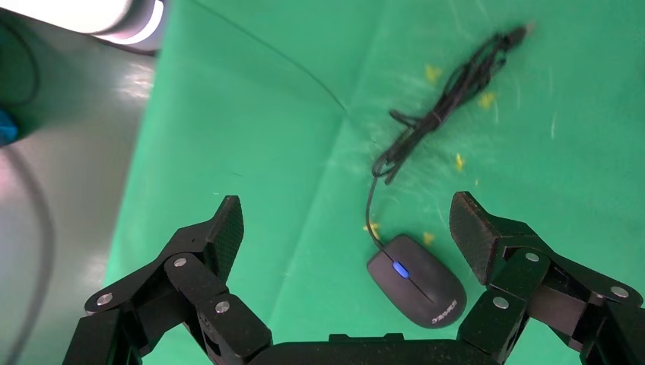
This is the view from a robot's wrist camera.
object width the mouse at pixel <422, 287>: 6 cm
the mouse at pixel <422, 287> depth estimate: 30 cm
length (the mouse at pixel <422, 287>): 9 cm
